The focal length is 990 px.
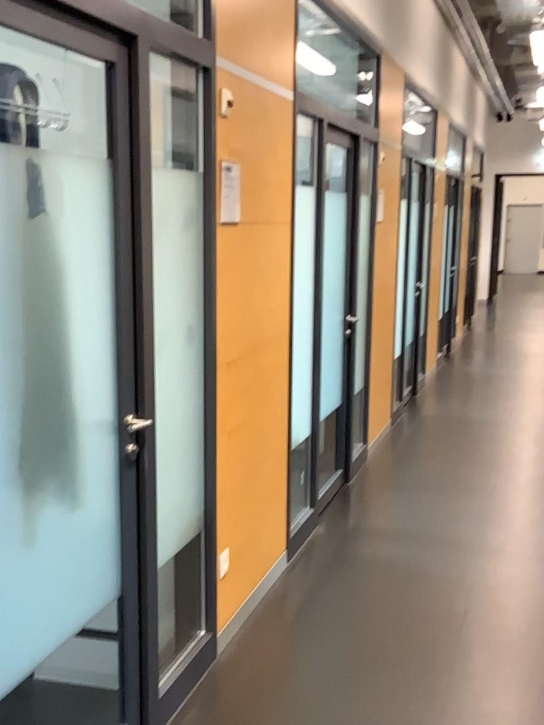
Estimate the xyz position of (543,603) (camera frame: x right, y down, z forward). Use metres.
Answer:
(1.11, 0.99, 4.07)

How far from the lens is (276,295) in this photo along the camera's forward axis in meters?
4.06

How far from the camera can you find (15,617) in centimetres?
226

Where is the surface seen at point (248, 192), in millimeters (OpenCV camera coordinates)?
(-89, -643, 3801)

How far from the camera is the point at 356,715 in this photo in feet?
10.5

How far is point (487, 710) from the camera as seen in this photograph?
3229 millimetres

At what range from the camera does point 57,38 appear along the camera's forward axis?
2.29 m

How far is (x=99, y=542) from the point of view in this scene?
2734mm

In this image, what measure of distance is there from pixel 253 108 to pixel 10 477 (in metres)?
2.04

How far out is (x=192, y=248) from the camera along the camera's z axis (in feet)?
11.0

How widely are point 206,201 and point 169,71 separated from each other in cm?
44

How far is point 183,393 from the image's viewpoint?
130 inches

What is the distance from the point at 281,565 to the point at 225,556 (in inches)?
25.5

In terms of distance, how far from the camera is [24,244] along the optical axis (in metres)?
2.36

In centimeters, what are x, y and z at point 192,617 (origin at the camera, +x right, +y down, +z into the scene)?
(-29, 93, 356)
